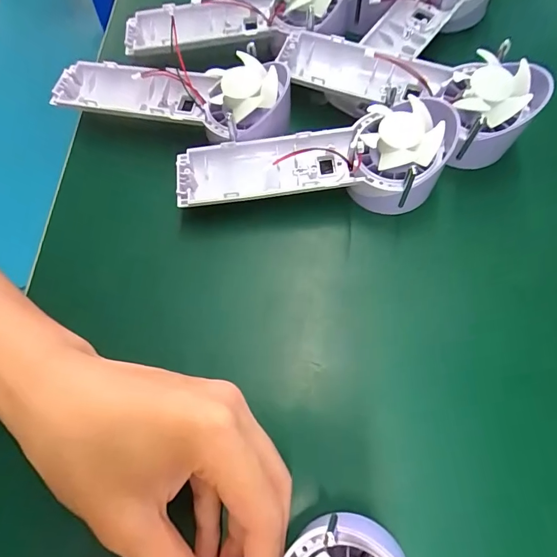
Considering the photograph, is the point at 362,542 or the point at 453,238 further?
the point at 453,238

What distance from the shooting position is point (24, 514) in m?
0.233

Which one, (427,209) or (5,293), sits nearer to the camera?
(5,293)

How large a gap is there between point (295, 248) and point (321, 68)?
0.147 metres

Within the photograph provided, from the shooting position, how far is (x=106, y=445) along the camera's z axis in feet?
0.531

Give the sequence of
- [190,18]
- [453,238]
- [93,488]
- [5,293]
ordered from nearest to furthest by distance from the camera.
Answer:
[93,488] → [5,293] → [453,238] → [190,18]

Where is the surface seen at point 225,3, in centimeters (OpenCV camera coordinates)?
(-4.2, -21.8, 31.6)

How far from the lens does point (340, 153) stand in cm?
26.8

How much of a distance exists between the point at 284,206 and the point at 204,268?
0.242ft

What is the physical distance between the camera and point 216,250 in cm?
28.7

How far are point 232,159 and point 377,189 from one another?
0.099 metres

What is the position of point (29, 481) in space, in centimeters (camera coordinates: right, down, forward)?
(-14.8, 12.1, 23.7)

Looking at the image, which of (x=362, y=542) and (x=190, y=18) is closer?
(x=362, y=542)

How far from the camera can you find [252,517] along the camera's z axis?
0.163 m

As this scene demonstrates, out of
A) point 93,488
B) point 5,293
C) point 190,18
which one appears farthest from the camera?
point 190,18

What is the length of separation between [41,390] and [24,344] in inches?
1.28

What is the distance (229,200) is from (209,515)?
0.179m

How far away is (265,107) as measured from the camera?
26.3 centimetres

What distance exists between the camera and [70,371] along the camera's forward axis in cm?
18.6

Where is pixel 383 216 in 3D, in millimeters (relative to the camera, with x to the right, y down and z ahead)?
(72, -43, 274)

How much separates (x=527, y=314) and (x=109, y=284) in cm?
28.6

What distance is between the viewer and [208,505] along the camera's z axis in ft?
0.668

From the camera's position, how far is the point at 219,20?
31.8 cm
